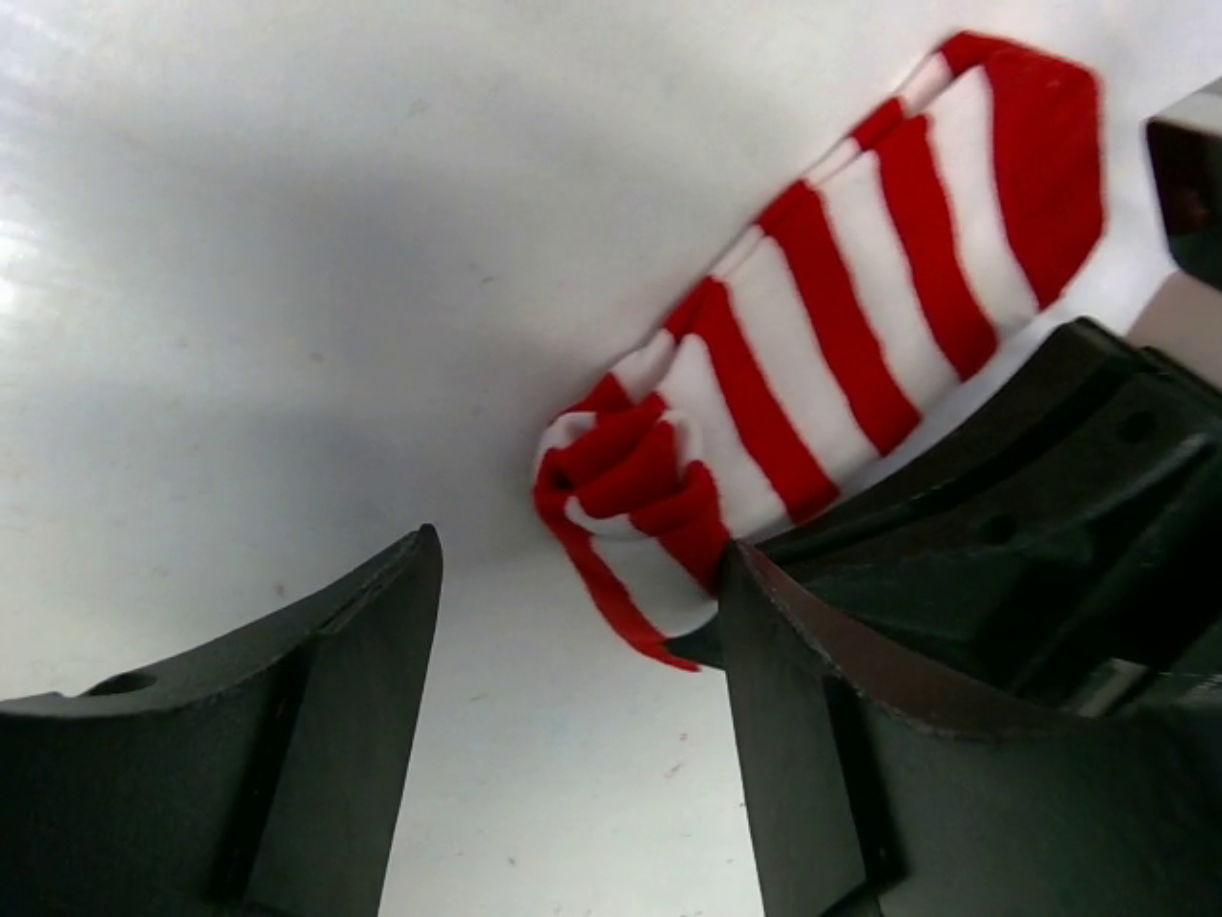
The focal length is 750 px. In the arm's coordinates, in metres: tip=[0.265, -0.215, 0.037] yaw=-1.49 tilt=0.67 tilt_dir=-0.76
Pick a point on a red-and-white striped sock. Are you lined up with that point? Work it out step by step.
Red-and-white striped sock: pixel (875, 285)
Where the gripper would land if it went straight down: (531, 503)
Offset right in the image ≈ 0.094 m
Offset up in the image ≈ 0.040 m
Image right, in the arm's axes = (cos(yaw), sin(yaw)) = (cos(-1.49), sin(-1.49)) = (0.081, -0.997)
Image up, in the arm's axes = (-sin(yaw), cos(yaw)) = (0.997, 0.081)
Move = offset right · image right + offset up · image up = 0.094 · (0.081, -0.997) + 0.040 · (0.997, 0.081) = (0.047, -0.090) m
Goal = tip + move = (0.265, -0.215) + (0.047, -0.090) = (0.312, -0.305) m
Length of the move = √(0.047² + (-0.090)²) = 0.102 m
Lined up (within 0.02 m)? 0.102 ≥ 0.02, so no
